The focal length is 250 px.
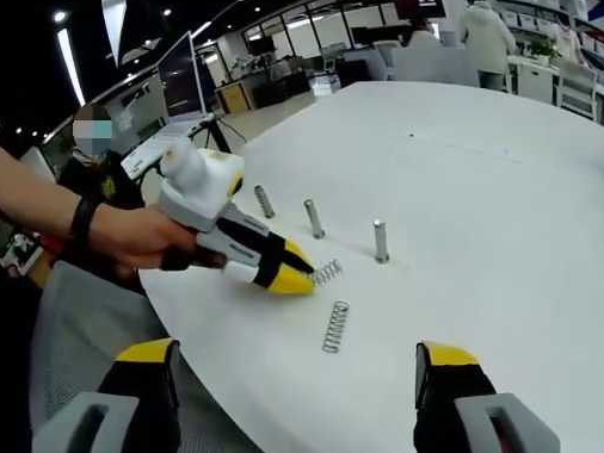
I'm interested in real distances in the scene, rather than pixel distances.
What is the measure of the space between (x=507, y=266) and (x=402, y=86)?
917mm

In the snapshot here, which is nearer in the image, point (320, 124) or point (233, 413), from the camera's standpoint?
point (233, 413)

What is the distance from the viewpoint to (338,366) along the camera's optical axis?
0.21 m

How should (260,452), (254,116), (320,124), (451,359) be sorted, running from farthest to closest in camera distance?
(254,116) → (320,124) → (260,452) → (451,359)

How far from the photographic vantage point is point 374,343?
215 millimetres

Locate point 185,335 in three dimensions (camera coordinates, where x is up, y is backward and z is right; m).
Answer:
(-0.140, -0.280, -0.150)

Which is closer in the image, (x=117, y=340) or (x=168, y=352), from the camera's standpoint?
(x=168, y=352)

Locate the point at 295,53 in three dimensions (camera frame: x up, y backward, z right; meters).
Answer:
(4.236, -5.111, -0.118)

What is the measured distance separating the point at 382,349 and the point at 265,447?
14.4 centimetres

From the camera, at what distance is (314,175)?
0.48 metres

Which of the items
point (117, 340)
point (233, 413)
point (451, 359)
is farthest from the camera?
point (117, 340)

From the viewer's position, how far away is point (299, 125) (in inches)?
29.73

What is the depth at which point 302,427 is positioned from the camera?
170 millimetres

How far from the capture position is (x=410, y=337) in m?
0.21

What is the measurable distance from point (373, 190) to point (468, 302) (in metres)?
0.23

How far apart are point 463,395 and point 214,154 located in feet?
0.81

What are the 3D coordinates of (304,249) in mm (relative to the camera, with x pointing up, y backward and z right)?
(-31, -338, 4)

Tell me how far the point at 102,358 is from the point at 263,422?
20.6 centimetres

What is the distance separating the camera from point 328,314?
0.838ft

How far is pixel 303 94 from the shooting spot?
473.7cm

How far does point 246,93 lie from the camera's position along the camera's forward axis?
4501mm

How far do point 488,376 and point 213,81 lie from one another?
6.56 meters

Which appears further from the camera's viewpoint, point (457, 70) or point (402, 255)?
point (457, 70)
